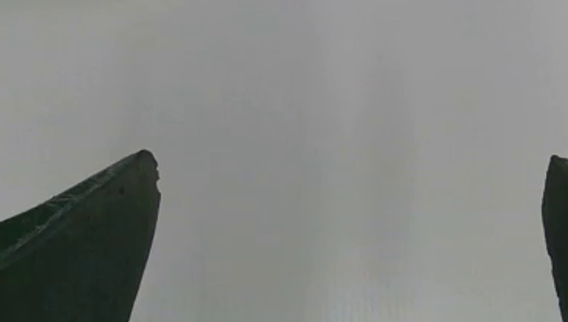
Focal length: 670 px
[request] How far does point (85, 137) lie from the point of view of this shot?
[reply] From the viewpoint of this photo, point (85, 137) is 0.366 m away.
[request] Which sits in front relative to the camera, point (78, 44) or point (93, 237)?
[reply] Checking point (78, 44) against point (93, 237), the one with less depth is point (93, 237).
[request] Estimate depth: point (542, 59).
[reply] Point (542, 59) is at a depth of 0.438 m.
